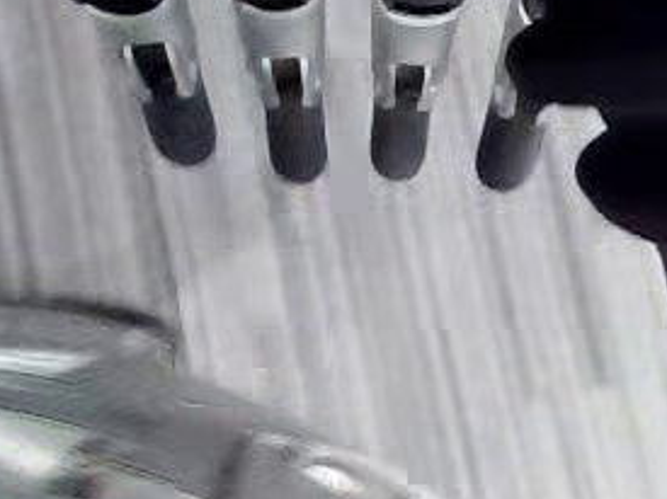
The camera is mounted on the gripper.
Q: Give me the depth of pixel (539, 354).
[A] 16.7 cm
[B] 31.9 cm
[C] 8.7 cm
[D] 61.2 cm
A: [D]
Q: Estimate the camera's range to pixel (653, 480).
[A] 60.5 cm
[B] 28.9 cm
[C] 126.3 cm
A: [A]
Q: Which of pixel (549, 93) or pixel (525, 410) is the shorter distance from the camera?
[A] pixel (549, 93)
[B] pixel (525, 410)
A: [A]
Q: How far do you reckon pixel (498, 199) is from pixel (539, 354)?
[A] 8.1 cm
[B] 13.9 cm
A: [B]
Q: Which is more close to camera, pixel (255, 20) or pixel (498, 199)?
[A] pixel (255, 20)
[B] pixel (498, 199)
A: [A]
